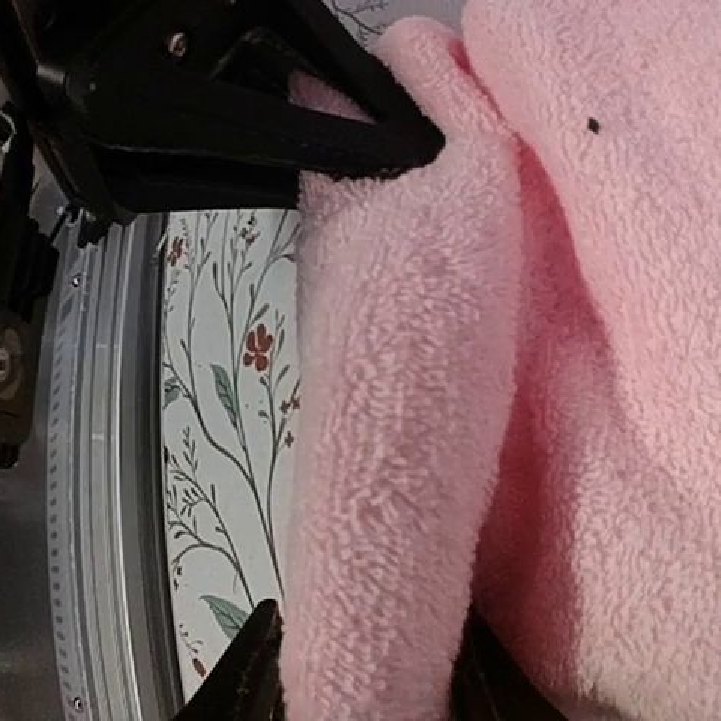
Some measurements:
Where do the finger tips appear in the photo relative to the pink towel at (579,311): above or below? Below
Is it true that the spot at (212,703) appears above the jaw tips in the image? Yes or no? No
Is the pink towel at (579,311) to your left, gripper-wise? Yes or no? No
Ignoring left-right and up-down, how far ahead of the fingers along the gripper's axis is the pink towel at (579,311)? 2.3 centimetres
